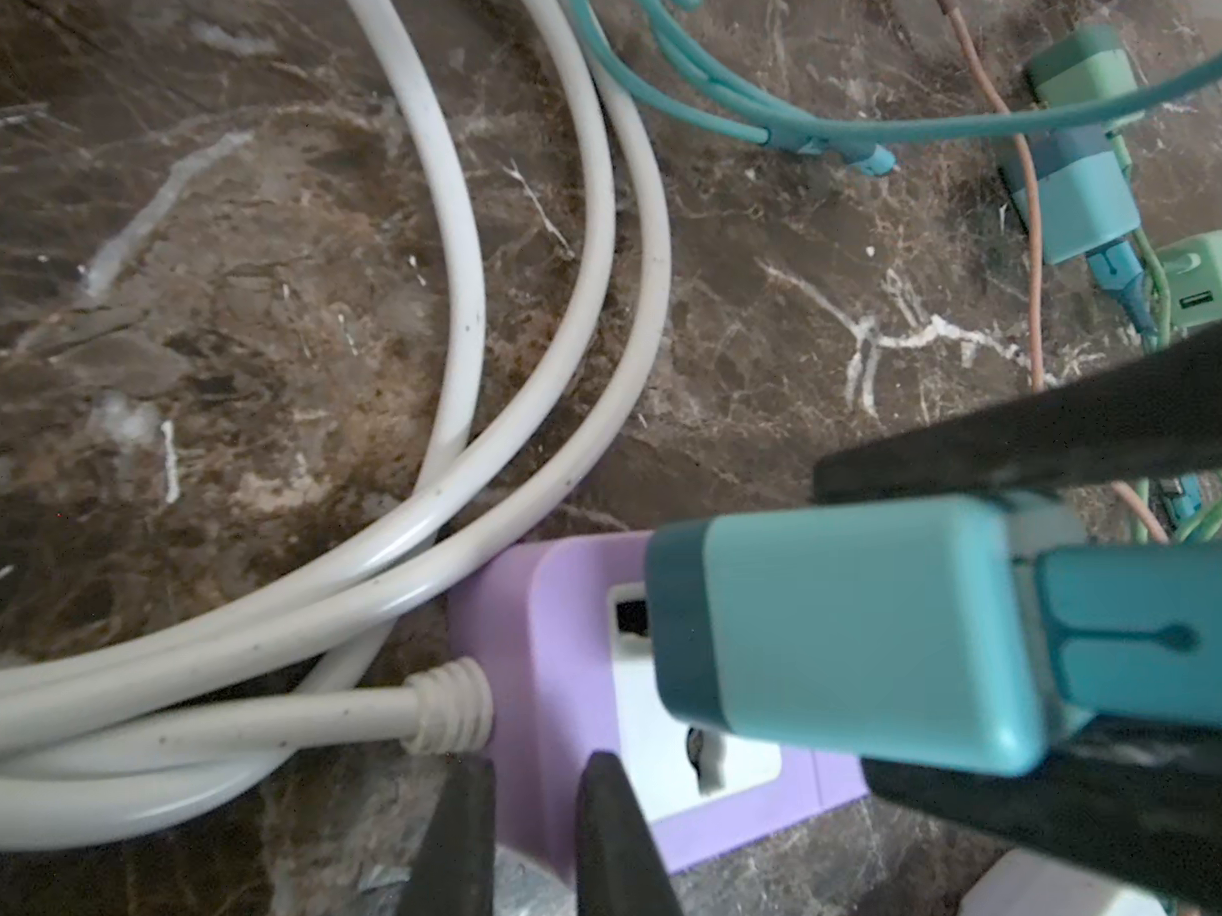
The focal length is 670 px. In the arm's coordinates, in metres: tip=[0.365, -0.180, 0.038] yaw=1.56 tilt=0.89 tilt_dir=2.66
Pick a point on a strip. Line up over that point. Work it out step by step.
Strip: pixel (537, 624)
Going straight down, the gripper lands at: (524, 801)
Offset right in the image: about 0.002 m
Offset up in the image: about 0.022 m
Image right, in the arm's axes = (cos(yaw), sin(yaw)) = (cos(1.56), sin(1.56)) = (0.011, 1.000)
Image up, in the arm's axes = (-sin(yaw), cos(yaw)) = (-1.000, 0.011)
Move = offset right * image right + offset up * image up = 0.002 * (0.011, 1.000) + 0.022 * (-1.000, 0.011) = (-0.022, 0.002) m
Goal = tip + move = (0.365, -0.180) + (-0.022, 0.002) = (0.343, -0.178) m
Length of the move = sqrt((-0.022)^2 + 0.002^2) = 0.022 m
Lined up before moving (within 0.02 m)? 0.022 >= 0.02, so no
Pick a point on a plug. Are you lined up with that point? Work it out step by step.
Plug: pixel (849, 634)
Going straight down, the gripper lands at: (524, 801)
Offset right in the image: about 0.018 m
Offset up in the image: about 0.020 m
Image right, in the arm's axes = (cos(yaw), sin(yaw)) = (cos(1.56), sin(1.56)) = (0.011, 1.000)
Image up, in the arm's axes = (-sin(yaw), cos(yaw)) = (-1.000, 0.011)
Move = offset right * image right + offset up * image up = 0.018 * (0.011, 1.000) + 0.020 * (-1.000, 0.011) = (-0.020, 0.018) m
Goal = tip + move = (0.365, -0.180) + (-0.020, 0.018) = (0.345, -0.162) m
Length of the move = sqrt((-0.020)^2 + 0.018^2) = 0.027 m
Lined up (within 0.02 m)? 0.027 >= 0.02, so no
